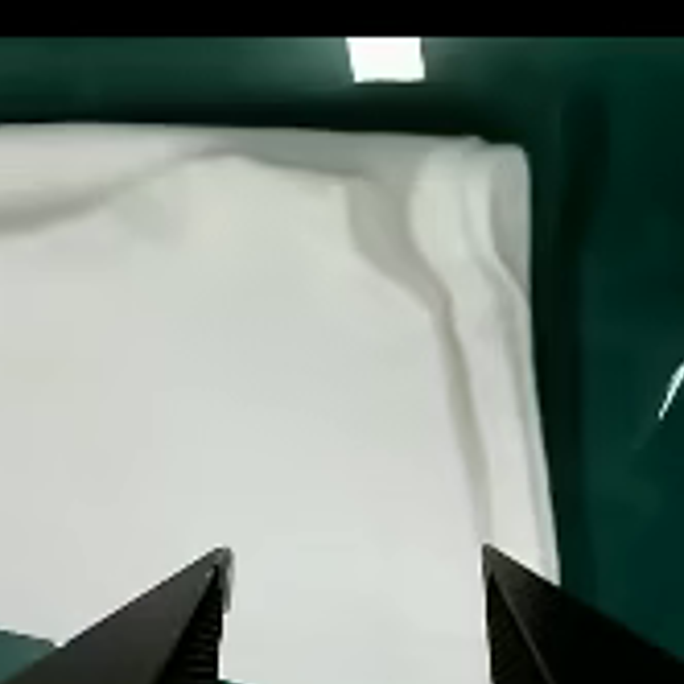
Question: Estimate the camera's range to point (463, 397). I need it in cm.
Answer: Around 20.6 cm.

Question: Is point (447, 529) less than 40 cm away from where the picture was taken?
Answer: Yes.

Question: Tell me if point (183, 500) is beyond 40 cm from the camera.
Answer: No.

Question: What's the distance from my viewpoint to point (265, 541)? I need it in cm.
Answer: Around 25.1 cm.

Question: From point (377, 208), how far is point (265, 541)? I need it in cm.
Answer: Around 10.4 cm.

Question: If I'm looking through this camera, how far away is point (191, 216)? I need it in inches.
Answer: Around 8.2 in.

